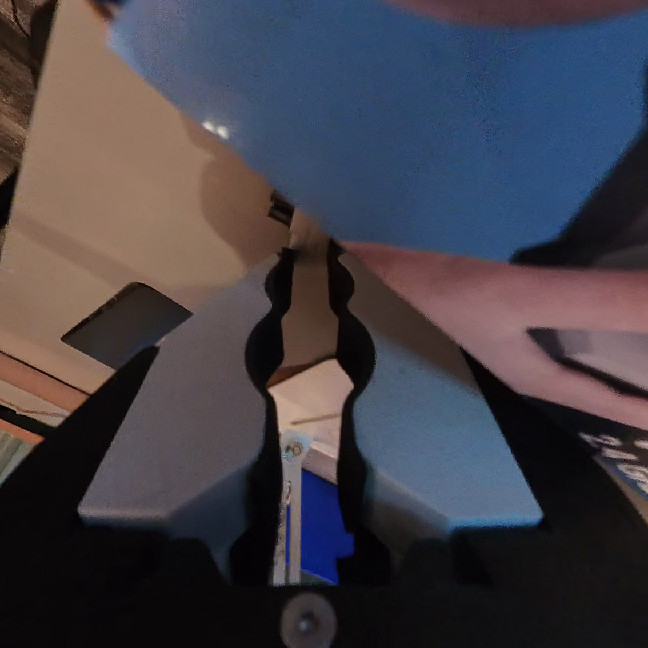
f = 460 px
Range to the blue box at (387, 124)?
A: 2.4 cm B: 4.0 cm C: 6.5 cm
B
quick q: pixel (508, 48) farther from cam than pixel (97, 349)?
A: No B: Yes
A
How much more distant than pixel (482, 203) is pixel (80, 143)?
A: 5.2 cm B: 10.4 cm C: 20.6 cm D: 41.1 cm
B
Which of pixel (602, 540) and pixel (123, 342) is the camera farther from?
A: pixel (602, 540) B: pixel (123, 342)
B
